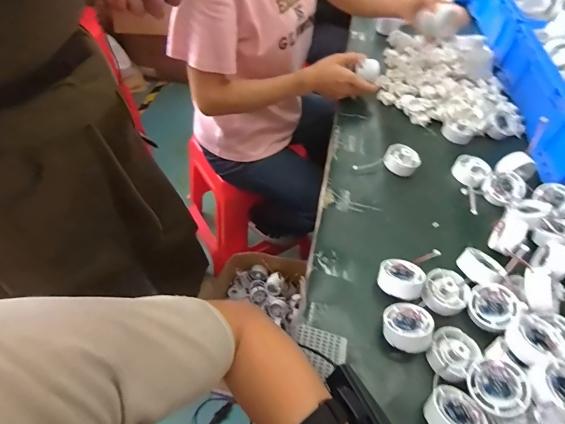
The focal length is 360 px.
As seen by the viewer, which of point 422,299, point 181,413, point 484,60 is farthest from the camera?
point 181,413

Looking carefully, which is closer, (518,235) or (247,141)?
(518,235)

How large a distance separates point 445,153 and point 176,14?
21.31 inches

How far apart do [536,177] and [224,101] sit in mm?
583

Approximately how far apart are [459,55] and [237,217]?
0.724 m

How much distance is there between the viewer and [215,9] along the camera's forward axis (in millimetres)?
606

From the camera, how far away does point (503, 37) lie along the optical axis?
852mm

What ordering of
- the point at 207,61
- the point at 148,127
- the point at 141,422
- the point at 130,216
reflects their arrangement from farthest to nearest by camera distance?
the point at 148,127, the point at 207,61, the point at 130,216, the point at 141,422

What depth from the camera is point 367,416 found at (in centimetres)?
32.5

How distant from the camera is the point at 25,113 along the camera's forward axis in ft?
1.313

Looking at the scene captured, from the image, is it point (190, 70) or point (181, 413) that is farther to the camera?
point (181, 413)

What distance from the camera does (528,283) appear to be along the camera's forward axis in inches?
17.43

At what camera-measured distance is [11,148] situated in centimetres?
40.1

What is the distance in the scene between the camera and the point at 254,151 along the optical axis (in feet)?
2.930

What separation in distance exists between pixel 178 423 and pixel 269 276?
470mm

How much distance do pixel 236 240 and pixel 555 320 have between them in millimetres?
868

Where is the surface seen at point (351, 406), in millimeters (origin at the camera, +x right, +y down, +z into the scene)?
(64, 181, 331)

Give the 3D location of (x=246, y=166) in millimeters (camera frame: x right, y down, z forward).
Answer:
(-93, -115, 913)

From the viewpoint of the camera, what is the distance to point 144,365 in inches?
9.75

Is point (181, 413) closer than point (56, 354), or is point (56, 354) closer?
point (56, 354)

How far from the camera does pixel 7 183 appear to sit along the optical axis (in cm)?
42.1

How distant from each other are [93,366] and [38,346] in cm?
3.2

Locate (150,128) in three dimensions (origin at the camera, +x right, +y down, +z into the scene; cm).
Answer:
(-71.2, -45.2, 192.5)
